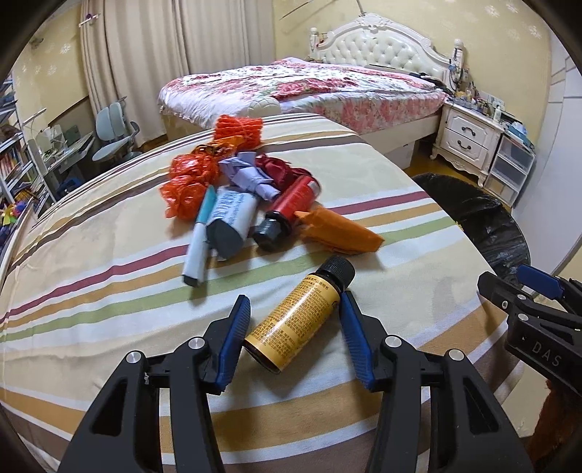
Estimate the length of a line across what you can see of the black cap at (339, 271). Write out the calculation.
True size ≈ 1.8 cm
Edges: (325, 261), (351, 280)
Size in the image = √((351 - 325)² + (280 - 261)²) = 32 px
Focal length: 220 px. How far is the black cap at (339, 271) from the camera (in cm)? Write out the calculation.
Depth = focal length · true size / size in the image = 220 · 1.8 / 32 = 12.4 cm
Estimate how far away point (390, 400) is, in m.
0.049
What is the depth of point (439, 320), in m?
0.115
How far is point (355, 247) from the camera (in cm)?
14.3
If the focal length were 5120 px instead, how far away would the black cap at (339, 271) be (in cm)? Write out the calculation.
Depth = focal length · true size / size in the image = 5120 · 1.8 / 32 = 288.0 cm
